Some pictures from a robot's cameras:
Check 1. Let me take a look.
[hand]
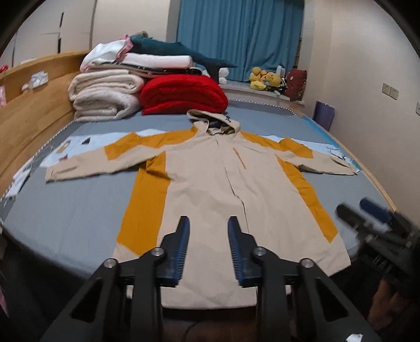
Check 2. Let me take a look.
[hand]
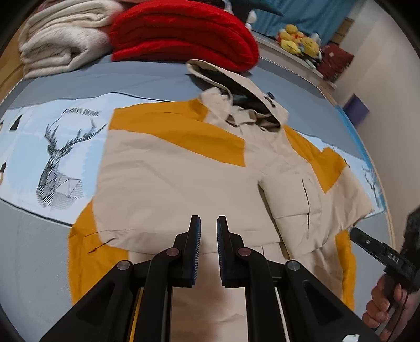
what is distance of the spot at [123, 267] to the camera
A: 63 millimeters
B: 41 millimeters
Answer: A
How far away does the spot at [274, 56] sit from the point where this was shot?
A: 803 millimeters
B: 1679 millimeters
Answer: A
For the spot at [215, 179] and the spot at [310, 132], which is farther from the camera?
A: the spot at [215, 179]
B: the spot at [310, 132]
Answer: B
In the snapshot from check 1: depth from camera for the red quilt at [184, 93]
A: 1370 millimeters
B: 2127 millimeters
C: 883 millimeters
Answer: C
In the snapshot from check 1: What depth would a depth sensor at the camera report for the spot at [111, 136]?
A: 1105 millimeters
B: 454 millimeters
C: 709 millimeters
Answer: C
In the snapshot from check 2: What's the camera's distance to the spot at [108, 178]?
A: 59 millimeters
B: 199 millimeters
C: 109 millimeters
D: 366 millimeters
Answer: B
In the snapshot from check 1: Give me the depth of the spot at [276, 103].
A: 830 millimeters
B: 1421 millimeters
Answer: B
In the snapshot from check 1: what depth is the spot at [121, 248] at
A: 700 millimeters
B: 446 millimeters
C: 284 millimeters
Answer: C
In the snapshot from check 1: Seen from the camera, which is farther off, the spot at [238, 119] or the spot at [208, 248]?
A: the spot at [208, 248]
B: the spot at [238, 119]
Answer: B
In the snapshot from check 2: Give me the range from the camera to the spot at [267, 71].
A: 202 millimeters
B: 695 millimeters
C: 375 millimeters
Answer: B
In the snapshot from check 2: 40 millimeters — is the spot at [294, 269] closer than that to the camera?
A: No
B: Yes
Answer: A
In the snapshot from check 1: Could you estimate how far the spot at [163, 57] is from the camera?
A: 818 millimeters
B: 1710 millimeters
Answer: A
